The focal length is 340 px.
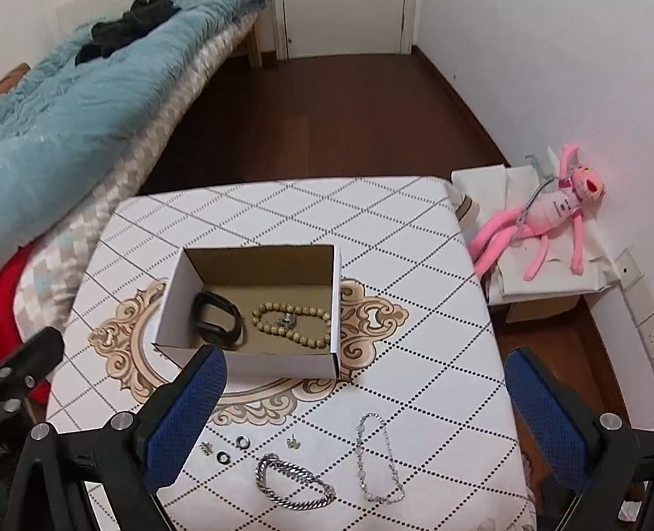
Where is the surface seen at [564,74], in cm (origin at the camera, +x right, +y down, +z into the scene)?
(62.7, -51.9, 63.9)

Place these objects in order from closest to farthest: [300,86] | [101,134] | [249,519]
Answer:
[249,519]
[101,134]
[300,86]

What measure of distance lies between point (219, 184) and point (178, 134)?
0.533 metres

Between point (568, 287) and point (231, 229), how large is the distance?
70.8 cm

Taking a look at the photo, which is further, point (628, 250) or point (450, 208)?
point (628, 250)

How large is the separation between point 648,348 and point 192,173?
62.71 inches

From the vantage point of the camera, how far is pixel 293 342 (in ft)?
1.174

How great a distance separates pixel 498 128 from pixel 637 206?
0.736 meters

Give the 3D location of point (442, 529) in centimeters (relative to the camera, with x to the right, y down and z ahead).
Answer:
(9.6, 24.6, 22.8)

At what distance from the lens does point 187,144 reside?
4.625 ft

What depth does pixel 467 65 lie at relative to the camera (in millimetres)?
1245

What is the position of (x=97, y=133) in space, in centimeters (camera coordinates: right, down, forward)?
(-44.1, -23.8, 49.6)

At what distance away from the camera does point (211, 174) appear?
1.257 metres

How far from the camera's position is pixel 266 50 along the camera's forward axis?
1.931 m

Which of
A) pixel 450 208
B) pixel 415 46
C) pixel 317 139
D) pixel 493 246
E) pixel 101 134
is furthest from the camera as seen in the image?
pixel 415 46

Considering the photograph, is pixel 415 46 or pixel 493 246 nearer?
pixel 493 246

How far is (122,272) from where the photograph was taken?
1.418 feet

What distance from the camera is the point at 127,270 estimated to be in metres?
0.433

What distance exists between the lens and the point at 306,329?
0.365 metres

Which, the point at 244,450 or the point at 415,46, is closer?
the point at 244,450

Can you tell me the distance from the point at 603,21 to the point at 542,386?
89.6 centimetres

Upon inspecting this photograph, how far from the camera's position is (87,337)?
0.370 m

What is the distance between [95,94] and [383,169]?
0.986 meters
